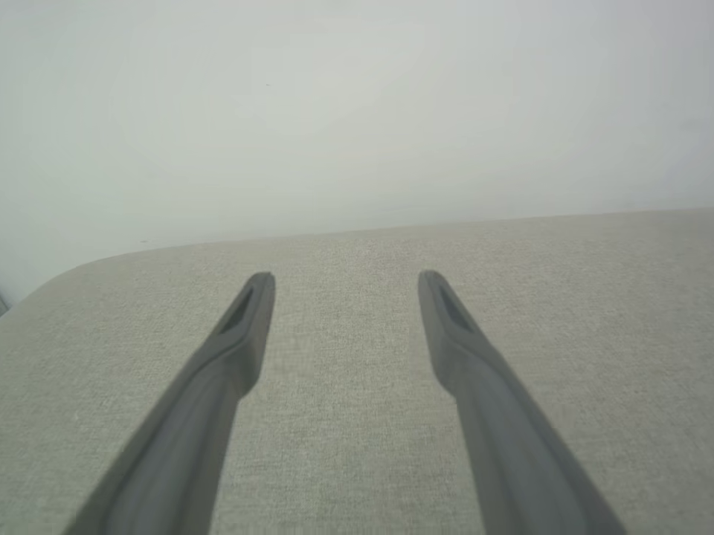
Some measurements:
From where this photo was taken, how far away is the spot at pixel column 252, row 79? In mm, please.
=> 501 mm
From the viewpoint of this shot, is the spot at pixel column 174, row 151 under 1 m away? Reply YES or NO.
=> YES
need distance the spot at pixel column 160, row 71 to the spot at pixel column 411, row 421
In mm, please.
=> 554 mm
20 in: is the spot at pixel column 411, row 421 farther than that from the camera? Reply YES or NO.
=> NO
